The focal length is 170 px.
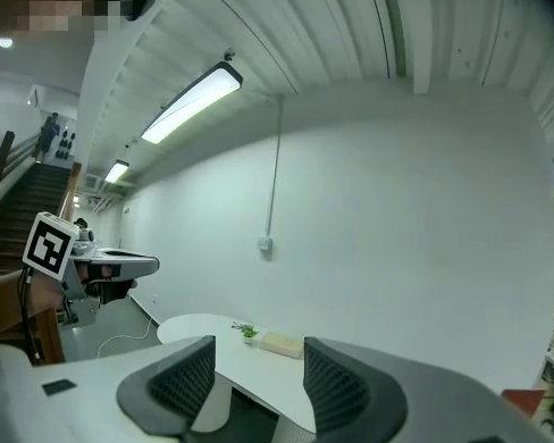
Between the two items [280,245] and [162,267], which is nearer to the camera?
[280,245]

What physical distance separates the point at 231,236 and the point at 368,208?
96.4cm

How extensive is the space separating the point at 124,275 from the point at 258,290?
100.3 cm

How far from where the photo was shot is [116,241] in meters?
3.217

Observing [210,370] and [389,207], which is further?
[389,207]

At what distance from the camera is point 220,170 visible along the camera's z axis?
1.533 metres

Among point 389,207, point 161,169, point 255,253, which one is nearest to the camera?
point 389,207

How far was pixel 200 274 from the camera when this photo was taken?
1.403 meters

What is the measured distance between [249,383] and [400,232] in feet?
3.181

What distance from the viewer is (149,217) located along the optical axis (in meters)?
2.214

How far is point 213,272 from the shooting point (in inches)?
52.09

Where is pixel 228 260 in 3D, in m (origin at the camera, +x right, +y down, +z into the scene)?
(-0.375, 0.303, 1.273)

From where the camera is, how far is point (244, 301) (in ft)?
3.686

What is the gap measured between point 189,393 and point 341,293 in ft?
3.086

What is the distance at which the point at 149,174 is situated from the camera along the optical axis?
2540 mm

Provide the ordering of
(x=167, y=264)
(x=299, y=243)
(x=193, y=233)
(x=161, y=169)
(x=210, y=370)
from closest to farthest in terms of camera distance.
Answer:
(x=210, y=370)
(x=299, y=243)
(x=193, y=233)
(x=167, y=264)
(x=161, y=169)

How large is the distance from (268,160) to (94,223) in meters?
5.932

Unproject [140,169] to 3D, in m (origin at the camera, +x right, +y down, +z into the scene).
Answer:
(-2.590, -1.112, 2.713)

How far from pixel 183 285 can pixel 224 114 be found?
5.881 feet

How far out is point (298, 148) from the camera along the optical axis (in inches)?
46.62

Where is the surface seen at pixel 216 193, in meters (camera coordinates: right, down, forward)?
(-0.541, -0.263, 1.496)

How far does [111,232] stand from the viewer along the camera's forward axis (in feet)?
11.761
